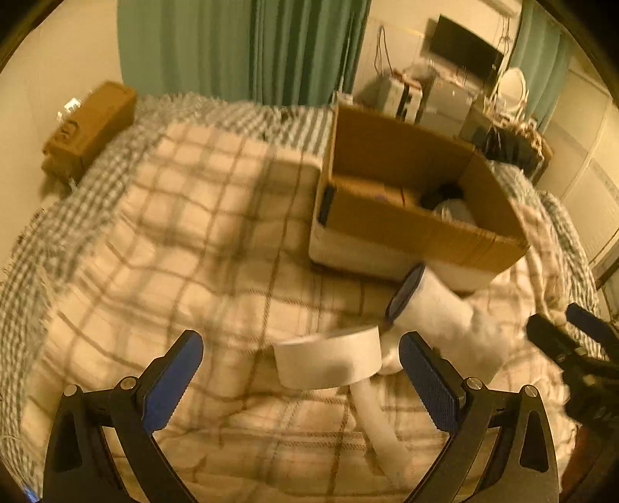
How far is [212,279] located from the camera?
232 mm

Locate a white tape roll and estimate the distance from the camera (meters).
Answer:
(329, 362), 0.128 meters

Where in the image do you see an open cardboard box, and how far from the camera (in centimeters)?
[422,232], 16.9 centimeters

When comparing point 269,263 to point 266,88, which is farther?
point 266,88

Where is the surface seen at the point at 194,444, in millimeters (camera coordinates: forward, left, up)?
(128, 91, -154)

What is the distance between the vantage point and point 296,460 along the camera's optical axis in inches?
4.60

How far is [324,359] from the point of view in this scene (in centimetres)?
12.8

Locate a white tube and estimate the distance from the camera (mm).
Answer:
(381,419), 152 mm

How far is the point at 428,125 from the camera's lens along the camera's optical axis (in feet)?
5.239

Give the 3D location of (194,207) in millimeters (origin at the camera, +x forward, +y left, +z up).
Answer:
(258, 135, 53)

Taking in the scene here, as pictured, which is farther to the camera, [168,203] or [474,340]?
[168,203]

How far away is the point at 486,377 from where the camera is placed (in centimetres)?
14.1

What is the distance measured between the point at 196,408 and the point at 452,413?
19.5 cm

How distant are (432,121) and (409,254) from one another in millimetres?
1971

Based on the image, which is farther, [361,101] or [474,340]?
[361,101]

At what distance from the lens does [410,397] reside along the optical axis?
176mm

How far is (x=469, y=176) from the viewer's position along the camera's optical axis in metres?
0.282

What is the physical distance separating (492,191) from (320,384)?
0.295 meters

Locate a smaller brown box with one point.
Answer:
[89,128]

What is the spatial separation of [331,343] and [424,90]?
2.088 m

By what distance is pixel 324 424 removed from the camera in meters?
0.155
